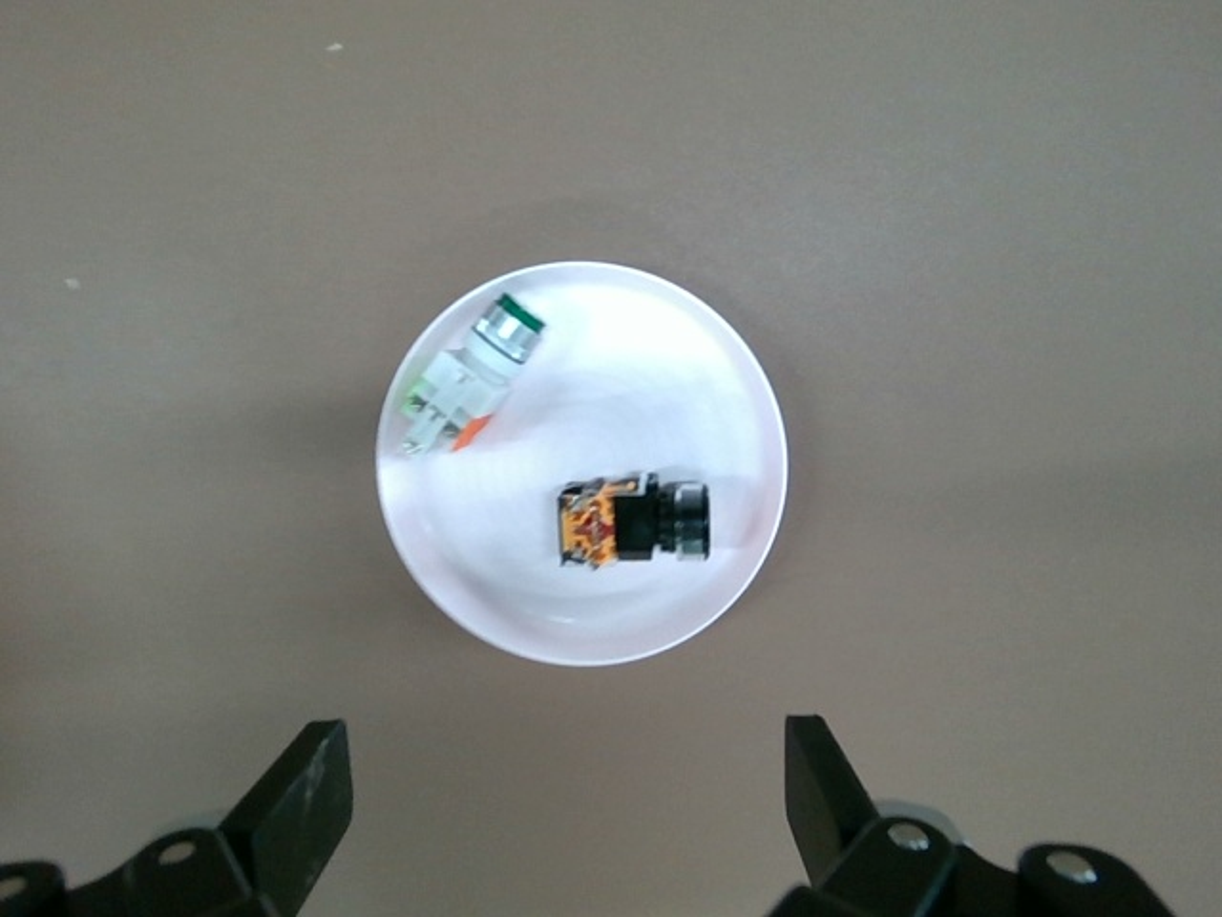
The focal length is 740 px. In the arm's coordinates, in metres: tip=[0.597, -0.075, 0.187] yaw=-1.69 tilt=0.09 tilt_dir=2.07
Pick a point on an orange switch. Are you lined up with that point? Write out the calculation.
Orange switch: at (631, 524)
Where the gripper would land: (614, 533)
Error right in the image ≈ 0.008 m
Error up in the image ≈ 0.004 m
Image right, in the arm's axes = (cos(yaw), sin(yaw)) = (cos(-1.69), sin(-1.69)) = (-0.119, -0.993)
Image up, in the arm's axes = (-sin(yaw), cos(yaw)) = (0.993, -0.119)
Move = error right × image right + error up × image up = 0.008 × (-0.119, -0.993) + 0.004 × (0.993, -0.119) = (0.003, -0.008) m
Target = tip + move = (0.597, -0.075) + (0.003, -0.008) = (0.600, -0.083) m
Distance to move = √(0.003² + (-0.008)²) = 0.009 m
Lined up (within 0.02 m)? 0.009 < 0.02, so yes
